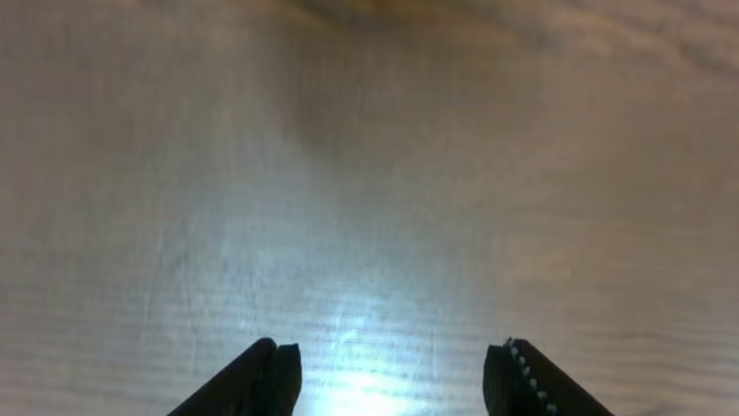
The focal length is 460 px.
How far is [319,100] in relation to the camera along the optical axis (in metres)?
0.199

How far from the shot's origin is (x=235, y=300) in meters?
0.213

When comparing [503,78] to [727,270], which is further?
[727,270]

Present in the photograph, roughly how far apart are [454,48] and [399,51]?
0.024 metres

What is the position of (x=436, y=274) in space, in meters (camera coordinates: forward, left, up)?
(0.219, -0.032, -0.032)

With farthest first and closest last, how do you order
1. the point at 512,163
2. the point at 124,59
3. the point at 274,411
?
the point at 512,163 → the point at 124,59 → the point at 274,411

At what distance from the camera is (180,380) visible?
21.8cm

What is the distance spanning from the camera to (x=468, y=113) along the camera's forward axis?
20.5 cm

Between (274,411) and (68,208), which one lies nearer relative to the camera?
(274,411)

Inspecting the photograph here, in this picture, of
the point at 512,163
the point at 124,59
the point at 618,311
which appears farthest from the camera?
the point at 618,311

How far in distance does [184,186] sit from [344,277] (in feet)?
0.267

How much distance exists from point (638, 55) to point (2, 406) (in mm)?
333

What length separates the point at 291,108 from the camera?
0.198m

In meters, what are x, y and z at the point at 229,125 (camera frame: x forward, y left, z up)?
(0.198, 0.059, 0.035)

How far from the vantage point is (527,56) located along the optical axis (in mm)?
202

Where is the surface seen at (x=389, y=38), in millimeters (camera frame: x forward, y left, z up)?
(196, -9, 73)

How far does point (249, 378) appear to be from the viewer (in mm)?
75

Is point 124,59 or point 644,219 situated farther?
point 644,219

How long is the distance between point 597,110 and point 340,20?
4.95 inches

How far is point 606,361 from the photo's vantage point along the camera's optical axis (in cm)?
23.7

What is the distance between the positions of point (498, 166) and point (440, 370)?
0.106m

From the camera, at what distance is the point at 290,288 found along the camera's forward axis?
8.43 inches

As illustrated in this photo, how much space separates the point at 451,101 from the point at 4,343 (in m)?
0.224
